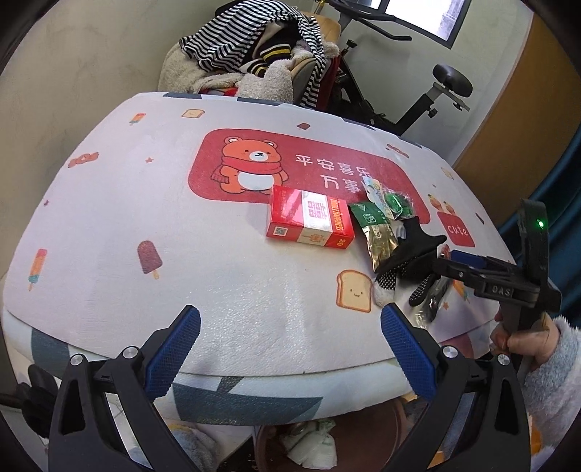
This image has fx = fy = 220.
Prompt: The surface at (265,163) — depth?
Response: Roughly 29.9 centimeters from the viewpoint.

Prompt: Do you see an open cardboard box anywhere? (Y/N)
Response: N

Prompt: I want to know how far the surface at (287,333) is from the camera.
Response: Depth: 17.6 centimeters.

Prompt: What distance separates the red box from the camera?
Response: I'd estimate 22.2 centimeters.

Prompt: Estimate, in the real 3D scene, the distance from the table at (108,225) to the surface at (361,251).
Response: Roughly 28.6 centimeters in a straight line.

